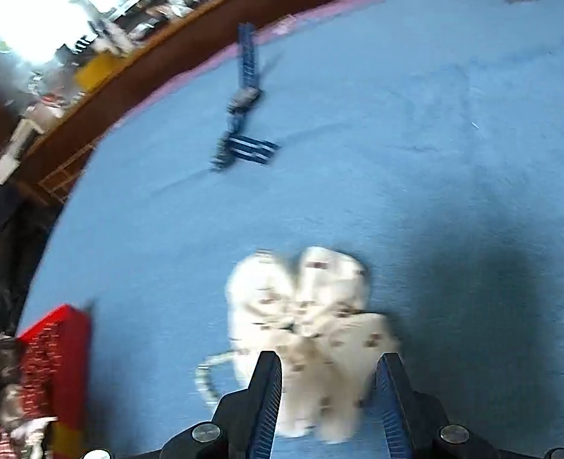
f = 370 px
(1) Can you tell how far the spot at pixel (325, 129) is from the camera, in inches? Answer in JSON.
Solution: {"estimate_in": 11.6}
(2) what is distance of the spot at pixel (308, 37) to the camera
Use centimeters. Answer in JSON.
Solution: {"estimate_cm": 45.2}
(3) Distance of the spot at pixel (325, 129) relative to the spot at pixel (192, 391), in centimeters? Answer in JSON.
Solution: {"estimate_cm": 22.0}
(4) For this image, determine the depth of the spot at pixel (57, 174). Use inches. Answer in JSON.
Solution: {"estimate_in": 39.7}
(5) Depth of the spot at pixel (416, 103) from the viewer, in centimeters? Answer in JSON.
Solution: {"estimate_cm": 26.1}
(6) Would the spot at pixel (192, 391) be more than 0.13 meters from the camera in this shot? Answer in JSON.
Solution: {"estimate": true}
